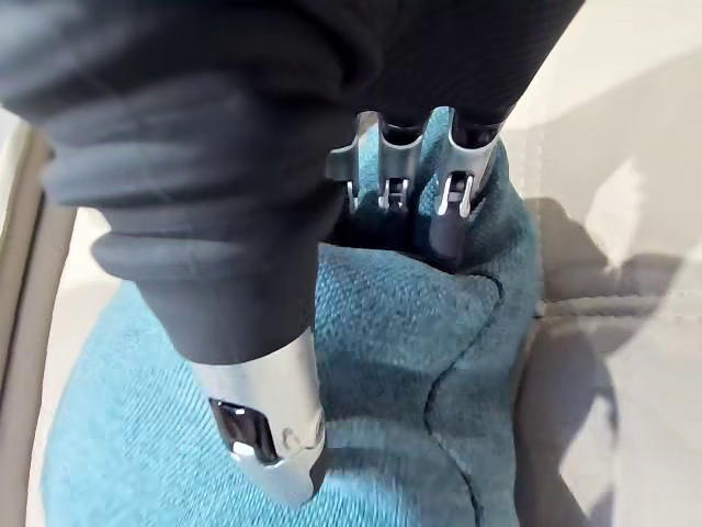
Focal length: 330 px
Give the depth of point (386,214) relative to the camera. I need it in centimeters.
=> Roughly 12.6cm.
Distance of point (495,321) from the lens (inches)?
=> Roughly 4.7in.
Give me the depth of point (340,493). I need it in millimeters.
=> Roughly 98mm.
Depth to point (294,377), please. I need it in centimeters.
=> Roughly 7.1cm.
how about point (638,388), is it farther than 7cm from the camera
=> Yes.
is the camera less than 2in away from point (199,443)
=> No.
